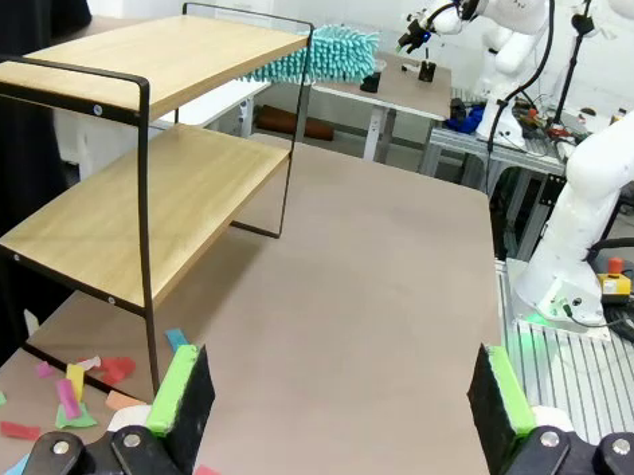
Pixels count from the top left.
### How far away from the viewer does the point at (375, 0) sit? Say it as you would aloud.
Three hundred twenty-seven centimetres.

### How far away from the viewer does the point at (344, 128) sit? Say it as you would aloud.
Three hundred eighty-four centimetres.

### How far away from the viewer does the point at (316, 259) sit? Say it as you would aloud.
Seventy-nine centimetres.

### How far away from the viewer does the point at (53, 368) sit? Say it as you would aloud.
Fifty-one centimetres.

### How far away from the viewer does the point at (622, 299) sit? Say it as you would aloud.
One hundred centimetres.

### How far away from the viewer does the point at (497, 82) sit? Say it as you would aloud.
One hundred ninety-three centimetres.

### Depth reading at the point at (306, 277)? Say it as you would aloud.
Seventy-five centimetres.

